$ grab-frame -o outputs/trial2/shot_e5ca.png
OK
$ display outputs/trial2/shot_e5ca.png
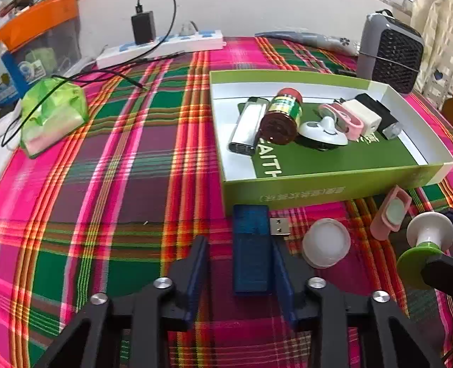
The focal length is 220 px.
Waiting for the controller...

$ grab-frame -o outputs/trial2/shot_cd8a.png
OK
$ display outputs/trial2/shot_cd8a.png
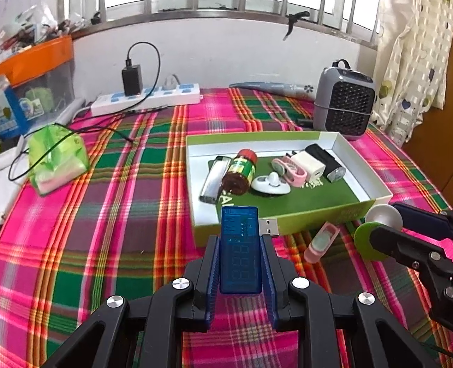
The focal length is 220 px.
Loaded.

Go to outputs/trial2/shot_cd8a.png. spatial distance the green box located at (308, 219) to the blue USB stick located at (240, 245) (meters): 0.114
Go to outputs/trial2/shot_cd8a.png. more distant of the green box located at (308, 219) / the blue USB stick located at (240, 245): green box
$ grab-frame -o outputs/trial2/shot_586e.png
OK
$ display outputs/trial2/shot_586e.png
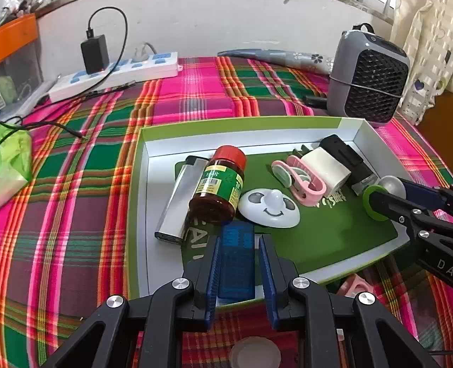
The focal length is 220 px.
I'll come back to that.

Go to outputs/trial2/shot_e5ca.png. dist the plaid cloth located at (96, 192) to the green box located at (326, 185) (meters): 0.170
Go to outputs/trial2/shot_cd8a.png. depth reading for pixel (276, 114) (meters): 0.426
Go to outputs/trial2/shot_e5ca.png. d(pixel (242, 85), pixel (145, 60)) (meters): 0.241
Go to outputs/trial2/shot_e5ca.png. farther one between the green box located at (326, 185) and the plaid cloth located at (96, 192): plaid cloth
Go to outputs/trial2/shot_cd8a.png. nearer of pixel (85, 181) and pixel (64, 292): pixel (64, 292)
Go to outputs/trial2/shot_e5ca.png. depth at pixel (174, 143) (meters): 0.186
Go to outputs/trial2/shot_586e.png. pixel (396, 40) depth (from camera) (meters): 0.380
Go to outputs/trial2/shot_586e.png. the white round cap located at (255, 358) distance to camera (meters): 0.086
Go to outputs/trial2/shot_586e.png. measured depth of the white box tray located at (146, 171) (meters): 0.180
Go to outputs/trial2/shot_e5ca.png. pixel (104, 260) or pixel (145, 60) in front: pixel (104, 260)
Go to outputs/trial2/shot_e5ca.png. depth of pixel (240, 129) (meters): 0.176
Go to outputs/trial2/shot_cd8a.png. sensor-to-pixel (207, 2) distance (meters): 0.489
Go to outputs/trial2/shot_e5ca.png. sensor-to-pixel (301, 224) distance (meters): 0.136
